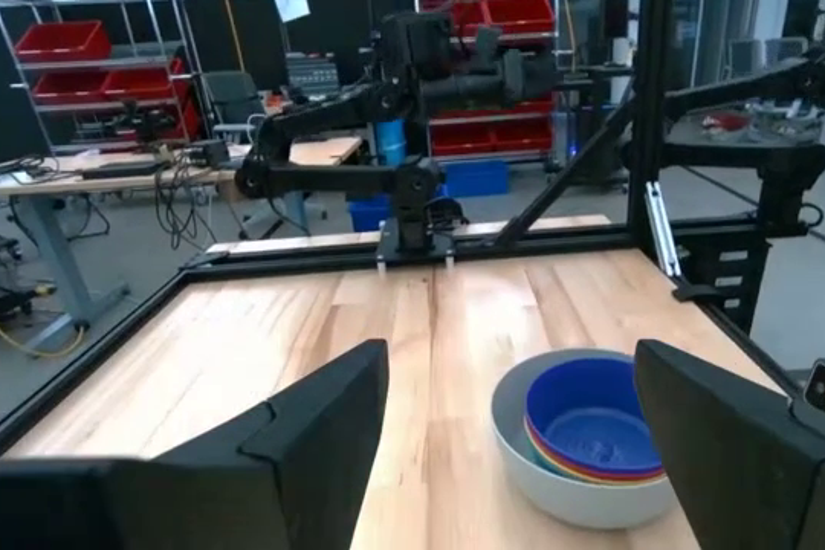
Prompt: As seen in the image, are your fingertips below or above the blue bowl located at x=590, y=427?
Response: above

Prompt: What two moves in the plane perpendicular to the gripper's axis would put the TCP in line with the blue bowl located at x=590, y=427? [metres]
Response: right by 0.085 metres, then down by 0.189 metres

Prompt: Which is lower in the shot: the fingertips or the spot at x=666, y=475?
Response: the spot at x=666, y=475

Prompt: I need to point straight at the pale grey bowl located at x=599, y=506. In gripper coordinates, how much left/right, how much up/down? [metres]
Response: right by 0.074 metres, then down by 0.194 metres

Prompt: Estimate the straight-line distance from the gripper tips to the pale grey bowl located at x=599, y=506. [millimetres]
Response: 259 millimetres

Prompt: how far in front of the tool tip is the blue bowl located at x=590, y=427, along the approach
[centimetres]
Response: 23.3 centimetres

